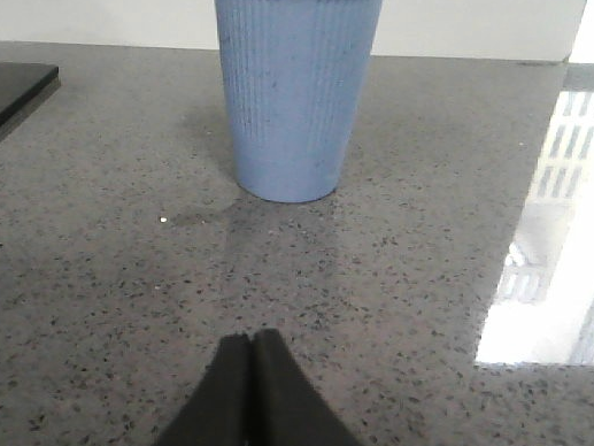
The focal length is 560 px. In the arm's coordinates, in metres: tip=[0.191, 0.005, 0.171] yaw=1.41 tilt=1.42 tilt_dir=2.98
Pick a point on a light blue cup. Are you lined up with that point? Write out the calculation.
Light blue cup: at (294, 78)
Where the gripper would land if lowered vertically: below the image
Error right in the image ≈ 0.020 m
Error up in the image ≈ 0.155 m
Image right, in the arm's axes = (cos(yaw), sin(yaw)) = (cos(1.41), sin(1.41)) = (0.160, 0.987)
Image up, in the arm's axes = (-sin(yaw), cos(yaw)) = (-0.987, 0.160)
Move = error right × image right + error up × image up = 0.020 × (0.160, 0.987) + 0.155 × (-0.987, 0.160) = (-0.150, 0.045) m
New position = tip + move = (0.191, 0.005) + (-0.150, 0.045) = (0.041, 0.050) m
Distance to move = √((-0.150)² + 0.045²) = 0.157 m
Lined up (within 0.02 m)? 0.157 ≥ 0.02, so no
